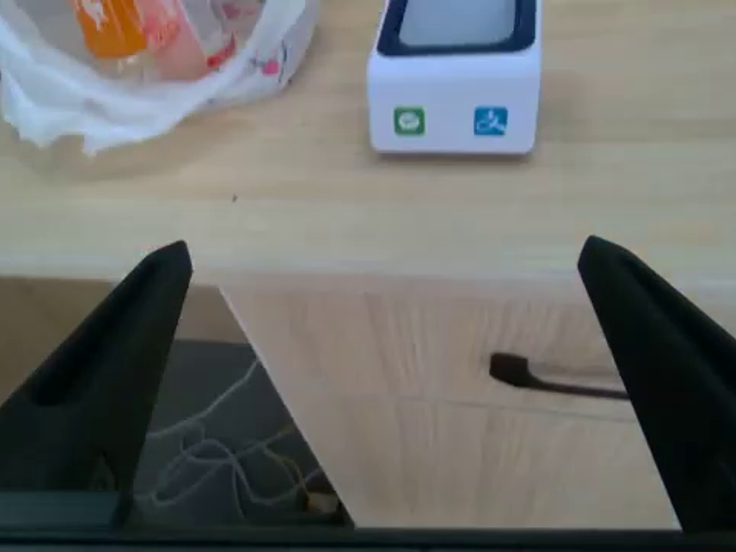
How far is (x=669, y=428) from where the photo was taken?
0.090m

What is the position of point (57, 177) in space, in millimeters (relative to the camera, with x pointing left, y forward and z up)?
(229, 362, 73)

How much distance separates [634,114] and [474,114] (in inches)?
4.47

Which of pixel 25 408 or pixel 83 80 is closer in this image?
pixel 25 408

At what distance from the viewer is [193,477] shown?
1161mm

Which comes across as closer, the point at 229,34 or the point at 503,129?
the point at 503,129

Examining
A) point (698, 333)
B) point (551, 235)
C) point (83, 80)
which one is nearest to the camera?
point (698, 333)

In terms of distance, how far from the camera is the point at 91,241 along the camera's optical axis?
1.035 ft

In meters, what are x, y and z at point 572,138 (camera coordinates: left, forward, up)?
(-0.127, 0.316, 0.085)

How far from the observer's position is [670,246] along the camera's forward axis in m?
0.261

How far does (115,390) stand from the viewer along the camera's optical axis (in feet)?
0.258

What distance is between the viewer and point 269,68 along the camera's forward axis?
1.213 feet

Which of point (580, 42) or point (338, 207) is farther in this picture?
point (580, 42)

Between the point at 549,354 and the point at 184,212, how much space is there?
25.0cm

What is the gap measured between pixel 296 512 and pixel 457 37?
105.5 centimetres

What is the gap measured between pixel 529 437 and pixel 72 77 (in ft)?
1.494

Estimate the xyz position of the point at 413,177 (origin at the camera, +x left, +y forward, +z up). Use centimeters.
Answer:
(-2.8, 31.1, 6.1)

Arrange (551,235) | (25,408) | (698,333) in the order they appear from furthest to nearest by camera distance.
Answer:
(551,235) > (698,333) > (25,408)

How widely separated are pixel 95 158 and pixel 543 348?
13.52 inches

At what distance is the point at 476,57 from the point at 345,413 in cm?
31.3

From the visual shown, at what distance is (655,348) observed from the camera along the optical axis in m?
0.093

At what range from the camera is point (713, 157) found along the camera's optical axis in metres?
0.292

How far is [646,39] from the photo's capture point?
0.369m
